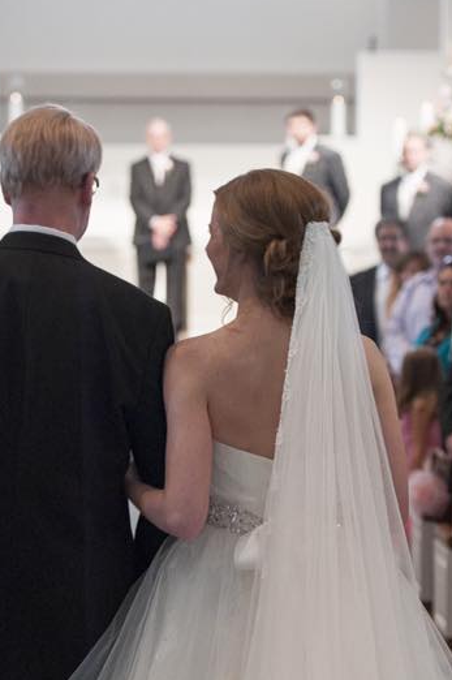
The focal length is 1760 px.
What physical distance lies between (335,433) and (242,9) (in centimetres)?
1721

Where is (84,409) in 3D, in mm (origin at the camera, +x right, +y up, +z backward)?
(-240, -118, -2978)

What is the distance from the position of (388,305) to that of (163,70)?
10189 millimetres

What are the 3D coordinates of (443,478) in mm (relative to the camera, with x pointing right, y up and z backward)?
(872, -556, -7065)

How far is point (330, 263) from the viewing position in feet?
9.84

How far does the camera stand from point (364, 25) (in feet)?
64.7

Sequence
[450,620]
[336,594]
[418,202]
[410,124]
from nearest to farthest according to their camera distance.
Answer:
1. [336,594]
2. [450,620]
3. [418,202]
4. [410,124]

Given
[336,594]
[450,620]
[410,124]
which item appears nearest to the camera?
[336,594]

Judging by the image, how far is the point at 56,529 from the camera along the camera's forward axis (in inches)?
117

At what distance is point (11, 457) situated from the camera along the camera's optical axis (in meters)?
2.99

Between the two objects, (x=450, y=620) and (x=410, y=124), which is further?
(x=410, y=124)

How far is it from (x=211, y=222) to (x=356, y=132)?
596 inches

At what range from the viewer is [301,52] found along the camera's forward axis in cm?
1966

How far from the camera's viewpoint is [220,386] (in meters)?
3.01

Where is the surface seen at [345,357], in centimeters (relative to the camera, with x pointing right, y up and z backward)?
(21, -3, -303)

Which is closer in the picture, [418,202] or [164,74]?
[418,202]

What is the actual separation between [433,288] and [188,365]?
626cm

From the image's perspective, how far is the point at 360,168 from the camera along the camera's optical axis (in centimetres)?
1655

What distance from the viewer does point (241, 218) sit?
118 inches

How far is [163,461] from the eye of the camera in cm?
304

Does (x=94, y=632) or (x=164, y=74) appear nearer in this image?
(x=94, y=632)

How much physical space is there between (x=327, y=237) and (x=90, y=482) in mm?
576

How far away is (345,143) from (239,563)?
1385cm
